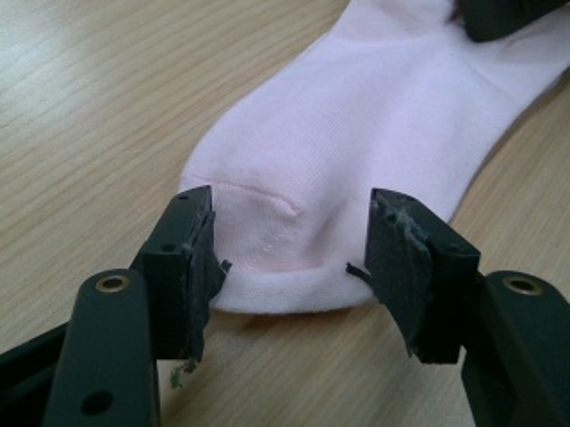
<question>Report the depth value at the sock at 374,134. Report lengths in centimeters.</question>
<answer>12.4 cm</answer>
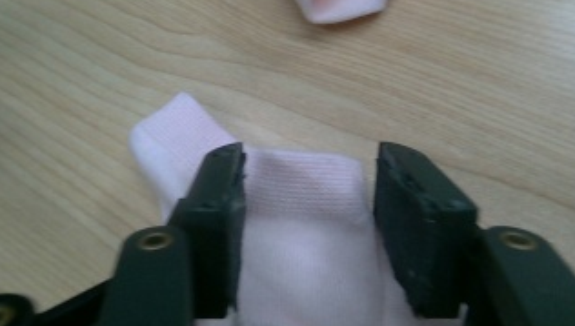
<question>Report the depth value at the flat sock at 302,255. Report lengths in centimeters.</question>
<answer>8.9 cm</answer>
